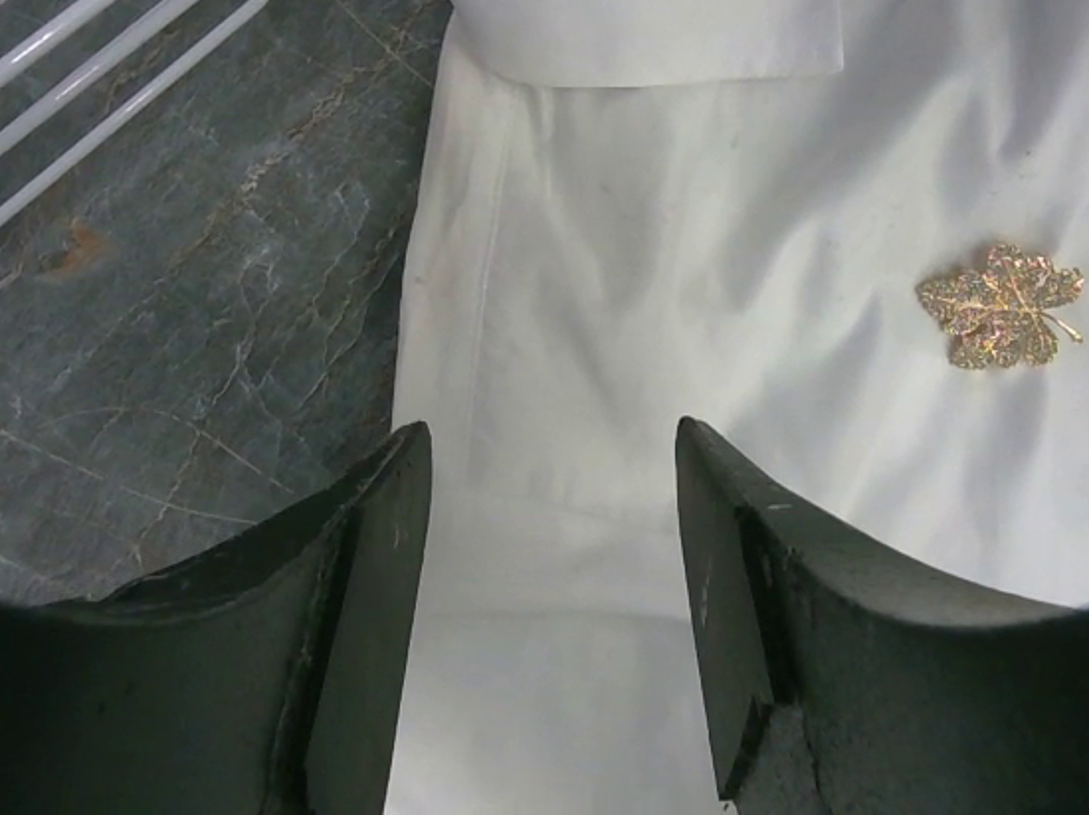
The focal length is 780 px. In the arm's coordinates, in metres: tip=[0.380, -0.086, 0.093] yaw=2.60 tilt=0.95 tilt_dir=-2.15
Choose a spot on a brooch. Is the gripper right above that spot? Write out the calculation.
Brooch: pixel (1000, 305)
Going straight down, the gripper lands at: (541, 424)
Offset right in the image ≈ 0.141 m
Offset up in the image ≈ 0.035 m
Image right, in the arm's axes = (cos(yaw), sin(yaw)) = (cos(2.60), sin(2.60)) = (-0.857, 0.516)
Image up, in the arm's axes = (-sin(yaw), cos(yaw)) = (-0.516, -0.857)
Move = offset right · image right + offset up · image up = 0.141 · (-0.857, 0.516) + 0.035 · (-0.516, -0.857) = (-0.139, 0.043) m
Goal = tip + move = (0.380, -0.086) + (-0.139, 0.043) = (0.241, -0.043) m
Length of the move = √((-0.139)² + 0.043²) = 0.145 m
Lined up (within 0.02 m)? 0.145 ≥ 0.02, so no
